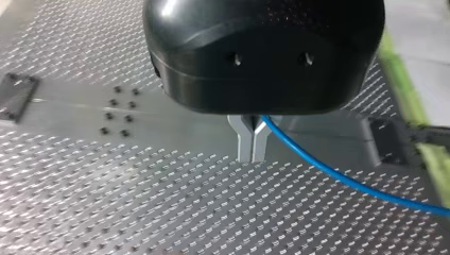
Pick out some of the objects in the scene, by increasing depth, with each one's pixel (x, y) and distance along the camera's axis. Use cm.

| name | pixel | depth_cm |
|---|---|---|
| gray flat plate | [100, 160] | 47.1 |
| black rectangular bracket | [16, 90] | 51.8 |
| black rectangular bracket | [390, 148] | 56.1 |

